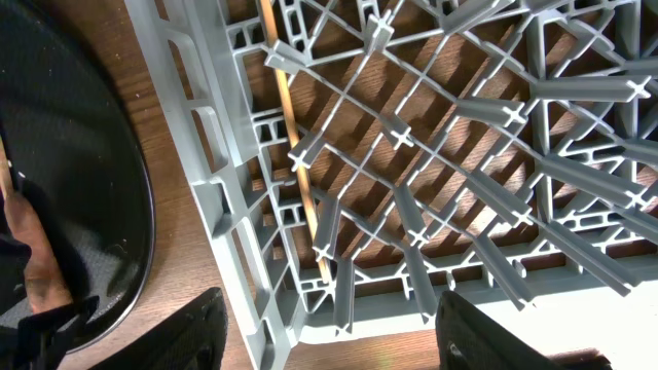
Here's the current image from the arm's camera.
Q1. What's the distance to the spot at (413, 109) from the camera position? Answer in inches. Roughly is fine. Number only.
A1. 10

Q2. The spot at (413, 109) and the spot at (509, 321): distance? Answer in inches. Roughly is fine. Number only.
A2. 8

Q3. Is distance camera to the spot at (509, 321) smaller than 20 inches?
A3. yes

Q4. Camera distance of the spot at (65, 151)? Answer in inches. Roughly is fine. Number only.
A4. 11

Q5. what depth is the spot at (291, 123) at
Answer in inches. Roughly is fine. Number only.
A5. 9

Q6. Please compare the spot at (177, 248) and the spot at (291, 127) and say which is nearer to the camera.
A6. spot at (291, 127)

